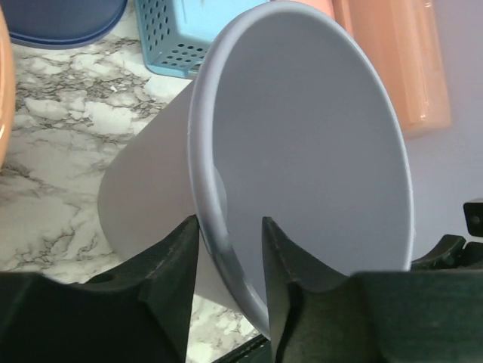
estimated depth of the blue bucket at (46,24) ... 32.2 centimetres.
the blue bucket at (46,24) horizontal offset from tool tip ... Left 21.0 centimetres.
